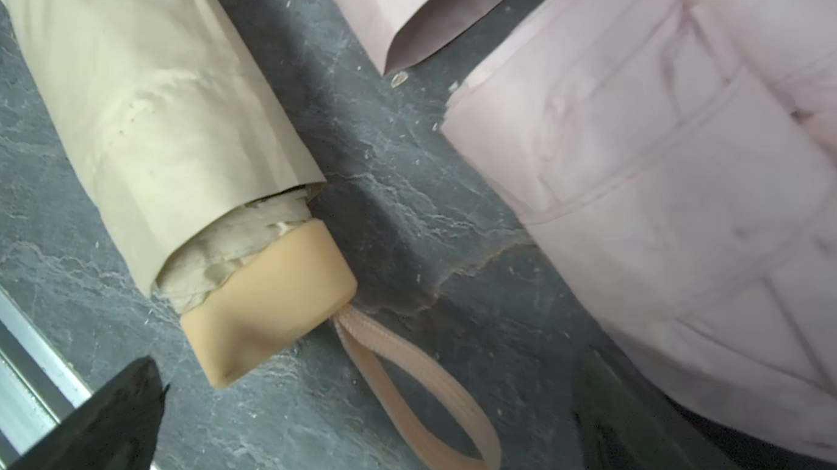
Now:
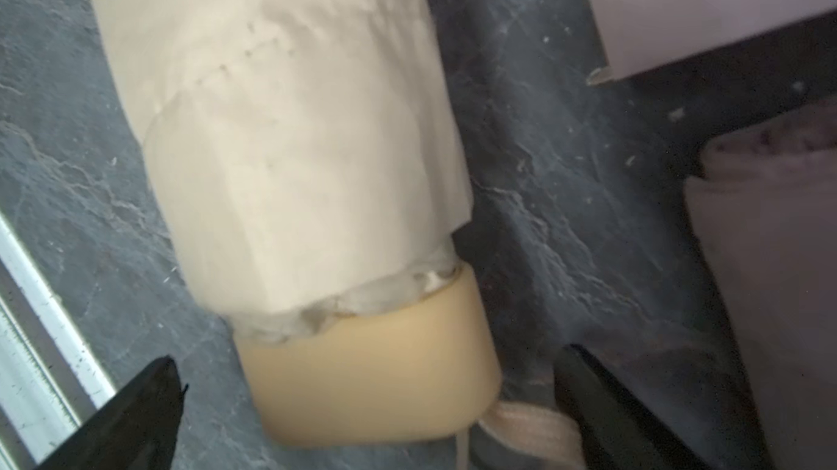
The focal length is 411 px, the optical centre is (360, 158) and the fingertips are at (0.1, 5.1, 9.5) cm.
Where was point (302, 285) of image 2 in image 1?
[177, 234]
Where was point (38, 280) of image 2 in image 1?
[54, 357]
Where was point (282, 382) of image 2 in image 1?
[208, 333]
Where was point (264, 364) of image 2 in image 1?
[194, 322]
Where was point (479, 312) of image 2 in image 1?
[327, 240]
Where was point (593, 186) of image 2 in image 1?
[417, 151]
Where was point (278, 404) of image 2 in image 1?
[206, 345]
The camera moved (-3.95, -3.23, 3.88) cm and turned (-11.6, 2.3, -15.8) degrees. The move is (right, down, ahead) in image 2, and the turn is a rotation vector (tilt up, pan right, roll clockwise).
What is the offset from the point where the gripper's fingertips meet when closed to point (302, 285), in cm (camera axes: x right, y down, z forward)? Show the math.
Match in image 1: (177, 234)
Lens distortion: small
Corrected for the turn = (177, 234) rotated by (11.6, -2.3, 15.8) degrees = (155, 96)
Parallax in y = 96 − 285 = -189 px
Pixels from centre = 96 − 158 = -62 px
Depth = (focal length × move down − pixels from centre × move ahead) ÷ parallax = (411 × (-3.23) − (-62) × 3.88) ÷ (-189) = (-1327.53 − (-240.56)) ÷ (-189) = -1086.97 ÷ (-189) = 5.8 cm
Right of the camera = (x − centre x) × depth ÷ focal length = (302 − 360) × 5.8 ÷ 411 = -0.8 cm
Down from the camera = (y − centre y) × depth ÷ focal length = (285 − 158) × 5.8 ÷ 411 = 1.8 cm
Offset = (right, down, depth) − fingertips = (-0.8, 1.8, 5.8) − (0.1, 5.1, 9.5) = (-0.9, -3.3, -3.7) cm
Between the fingers? no
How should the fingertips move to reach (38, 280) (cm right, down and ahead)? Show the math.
Match in image 1: (54, 357)
Lens distortion: small, but non-square pixels can throw off triangulation
Depth by eye ≈ 12.9 cm
Right of the camera ≈ -10.2 cm
Down from the camera ≈ 3.6 cm
Offset = (right, down, depth) − fingertips = (-10.2, 3.6, 12.9) − (0.1, 5.1, 9.5) = (-10.3, -1.5, 3.4) cm
Between the fingers? no
